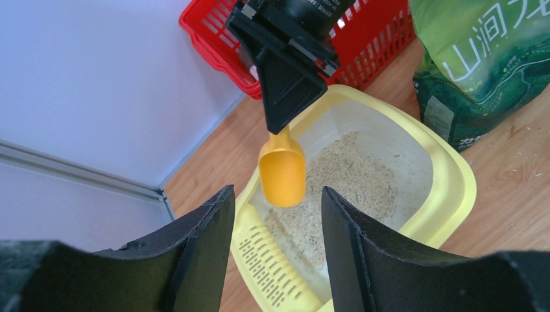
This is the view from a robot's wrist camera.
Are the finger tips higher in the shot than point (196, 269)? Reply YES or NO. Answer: YES.
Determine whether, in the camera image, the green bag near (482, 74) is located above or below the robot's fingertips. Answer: Above.
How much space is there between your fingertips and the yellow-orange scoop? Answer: Roughly 18.1 cm.
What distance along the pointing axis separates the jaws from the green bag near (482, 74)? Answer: Roughly 19.6 cm.
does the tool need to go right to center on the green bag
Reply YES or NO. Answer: YES.
